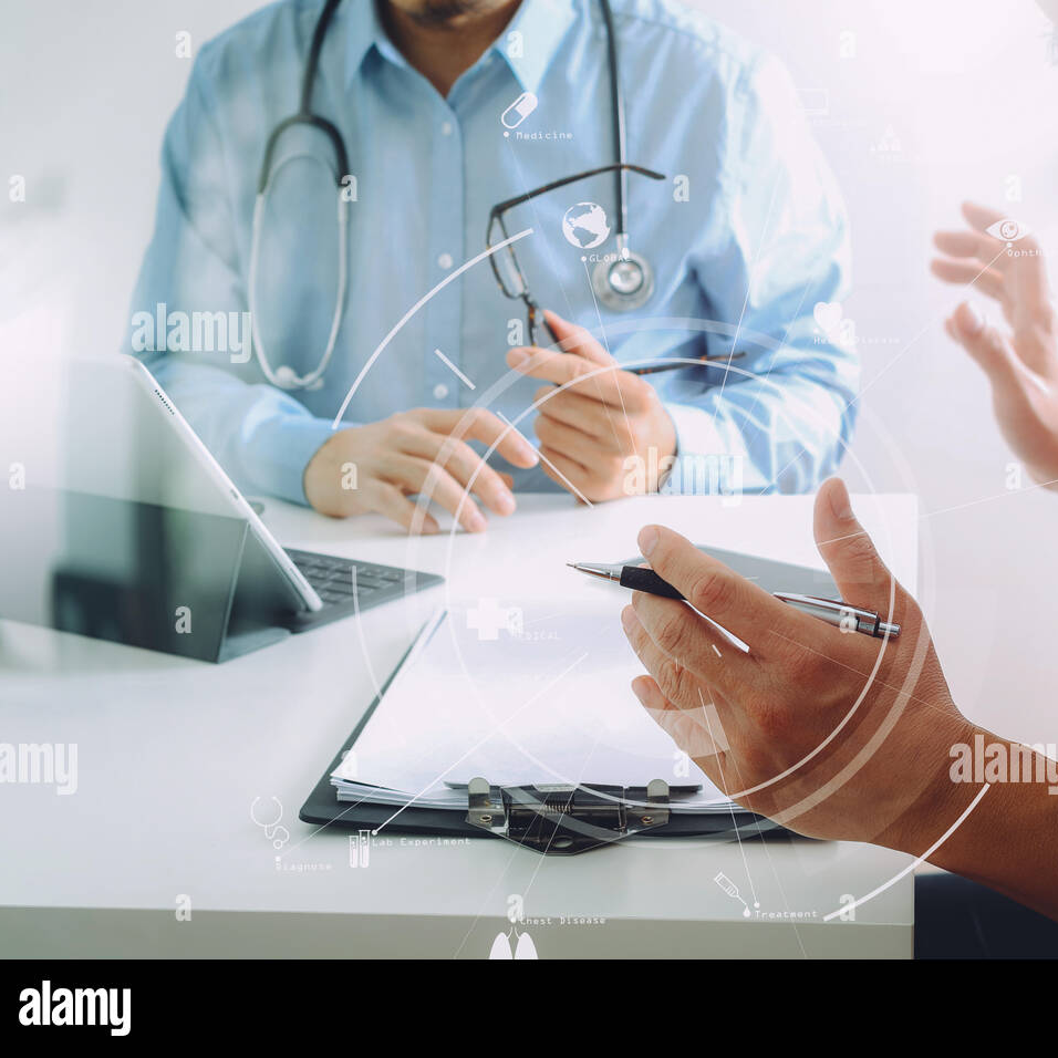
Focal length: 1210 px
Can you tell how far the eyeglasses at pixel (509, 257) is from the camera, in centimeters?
66.3
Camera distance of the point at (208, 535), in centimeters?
67.0
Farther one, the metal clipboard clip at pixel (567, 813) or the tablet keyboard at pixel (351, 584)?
tablet keyboard
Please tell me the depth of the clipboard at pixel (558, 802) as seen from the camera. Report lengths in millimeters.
590
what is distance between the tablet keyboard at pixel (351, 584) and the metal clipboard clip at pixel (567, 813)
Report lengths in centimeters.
22.1
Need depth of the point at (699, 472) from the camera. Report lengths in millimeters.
655
